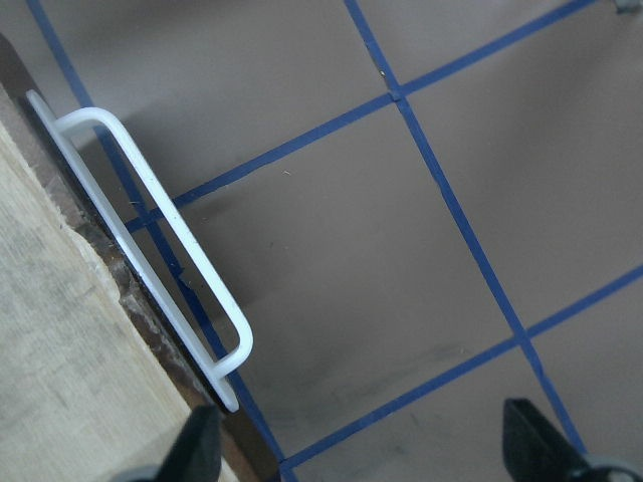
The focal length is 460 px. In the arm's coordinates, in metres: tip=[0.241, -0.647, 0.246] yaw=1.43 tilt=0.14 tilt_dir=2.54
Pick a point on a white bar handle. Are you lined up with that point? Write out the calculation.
White bar handle: at (61, 128)
Going straight down, the gripper lands at: (321, 317)
Offset right in the picture ~ -0.147 m
Offset up in the picture ~ 0.126 m
Picture right, in the arm's axes = (cos(yaw), sin(yaw)) = (cos(1.43), sin(1.43)) = (0.140, 0.990)
Picture up, in the arm's axes = (-sin(yaw), cos(yaw)) = (-0.990, 0.140)
Move = offset right * picture right + offset up * picture up = -0.147 * (0.140, 0.990) + 0.126 * (-0.990, 0.140) = (-0.145, -0.128) m
New position = tip + move = (0.241, -0.647) + (-0.145, -0.128) = (0.096, -0.775) m
Distance to move = sqrt((-0.145)**2 + (-0.128)**2) = 0.193 m
Lined up (within 0.02 m)? 0.193 >= 0.02, so no
